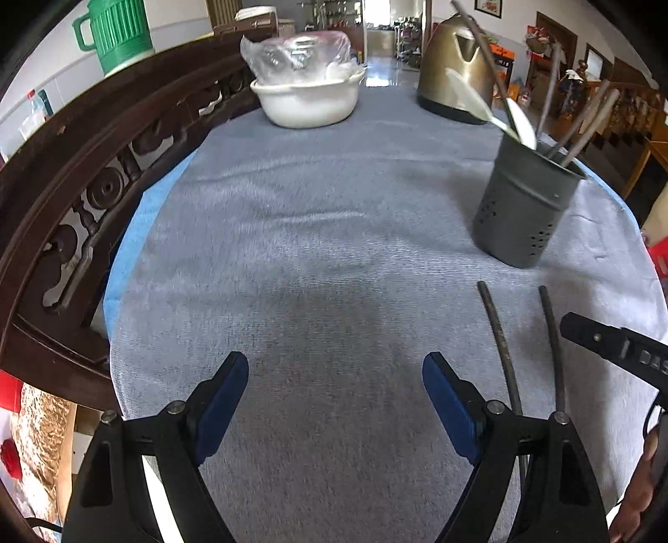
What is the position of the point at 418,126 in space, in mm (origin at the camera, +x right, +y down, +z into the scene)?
(137, -259, 340)

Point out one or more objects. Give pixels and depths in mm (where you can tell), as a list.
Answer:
- white bowl [309,100]: 289 mm
- holder [524,205]: 145 mm
- carved dark wooden rail [82,175]
- brass kettle [454,78]
- green thermos [120,36]

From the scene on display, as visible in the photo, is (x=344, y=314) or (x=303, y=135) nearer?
(x=344, y=314)

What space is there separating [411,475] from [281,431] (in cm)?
8.6

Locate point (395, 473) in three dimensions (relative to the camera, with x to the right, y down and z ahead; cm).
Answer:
(3.7, 11.3, 12.2)

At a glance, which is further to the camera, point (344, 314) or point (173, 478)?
point (344, 314)

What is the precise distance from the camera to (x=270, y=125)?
36.0cm

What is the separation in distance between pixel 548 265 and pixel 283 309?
0.255 m

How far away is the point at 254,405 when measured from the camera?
149 millimetres

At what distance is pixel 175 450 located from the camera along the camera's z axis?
0.164ft

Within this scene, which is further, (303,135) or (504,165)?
(303,135)

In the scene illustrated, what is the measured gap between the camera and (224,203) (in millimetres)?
252

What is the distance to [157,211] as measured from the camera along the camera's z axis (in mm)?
258

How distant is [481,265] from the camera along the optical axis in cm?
19.2

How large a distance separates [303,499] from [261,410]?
0.065 metres

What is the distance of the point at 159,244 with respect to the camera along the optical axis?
228 mm

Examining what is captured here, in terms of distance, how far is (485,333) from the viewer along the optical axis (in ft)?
0.536

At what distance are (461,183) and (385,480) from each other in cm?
29.5
